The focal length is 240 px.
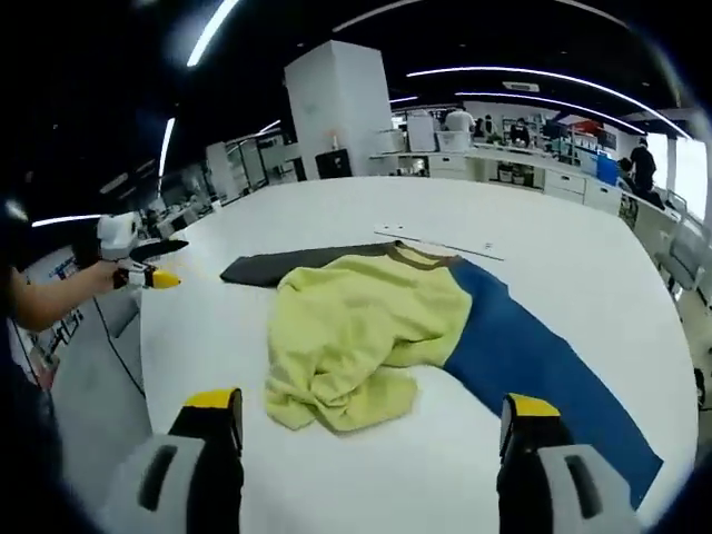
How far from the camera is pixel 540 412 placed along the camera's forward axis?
0.07 m

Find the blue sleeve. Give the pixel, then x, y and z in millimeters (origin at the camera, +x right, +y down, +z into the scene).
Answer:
[534, 356], at (185, 79, 204)

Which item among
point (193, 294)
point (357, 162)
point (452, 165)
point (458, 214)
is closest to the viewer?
point (193, 294)

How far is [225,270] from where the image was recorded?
1.617 ft

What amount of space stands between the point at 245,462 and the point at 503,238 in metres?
0.56

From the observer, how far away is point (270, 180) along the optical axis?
5.35m

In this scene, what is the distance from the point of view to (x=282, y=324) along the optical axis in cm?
25.8

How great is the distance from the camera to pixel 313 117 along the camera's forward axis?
2397mm

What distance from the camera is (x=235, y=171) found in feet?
16.25

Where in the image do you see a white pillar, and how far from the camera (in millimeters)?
(339, 111), 2183 millimeters

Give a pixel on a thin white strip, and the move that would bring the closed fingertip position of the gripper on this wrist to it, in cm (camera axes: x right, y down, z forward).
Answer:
(439, 243), offset (13.3, -14.0, 31.7)

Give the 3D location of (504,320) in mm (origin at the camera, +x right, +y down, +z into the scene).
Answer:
(170, 44, 255)

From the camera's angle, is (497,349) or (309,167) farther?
(309,167)

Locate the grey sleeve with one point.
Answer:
(295, 265)

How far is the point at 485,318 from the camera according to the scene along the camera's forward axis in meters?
0.26

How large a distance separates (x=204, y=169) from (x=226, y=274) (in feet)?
20.15

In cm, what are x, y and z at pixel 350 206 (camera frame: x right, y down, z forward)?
(-5.3, -26.0, 74.0)

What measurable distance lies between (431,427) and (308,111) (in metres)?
3.35

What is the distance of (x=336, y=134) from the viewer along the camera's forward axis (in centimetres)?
238.2

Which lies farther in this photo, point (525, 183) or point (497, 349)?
point (525, 183)

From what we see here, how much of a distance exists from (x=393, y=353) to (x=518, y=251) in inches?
12.83
